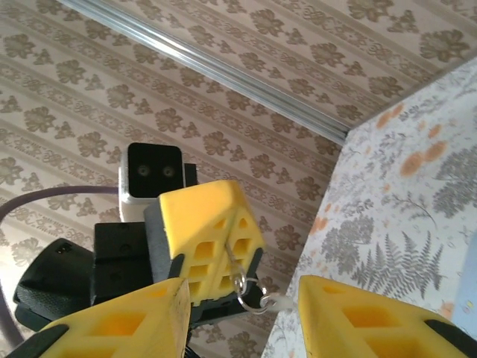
how far do I still have to push forward to be even with the key at [241, 283]
Answer in m. Format: JSON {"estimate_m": 0.041}
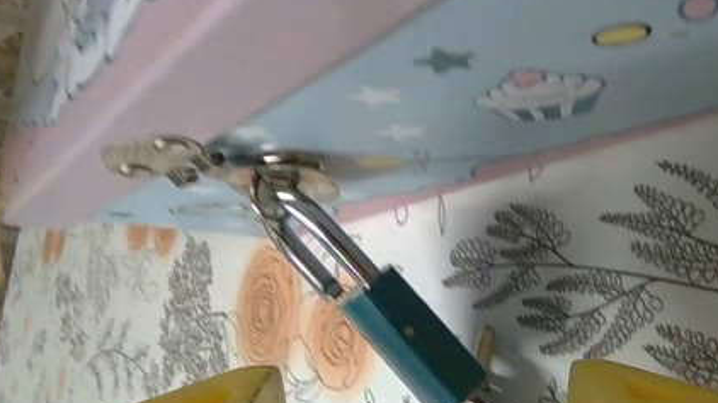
how far do I still have to push forward to be even with the small teal-blue padlock at [410, 334]
Answer in m. Format: JSON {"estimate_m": 0.017}
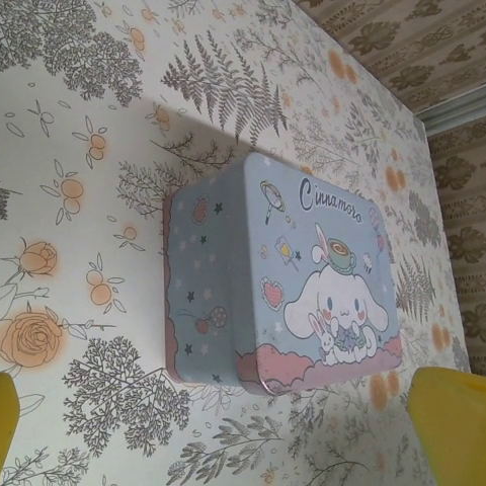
how far do I still have to push forward to be even with the tin at [282, 273]
Answer in m. Format: JSON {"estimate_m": 0.115}
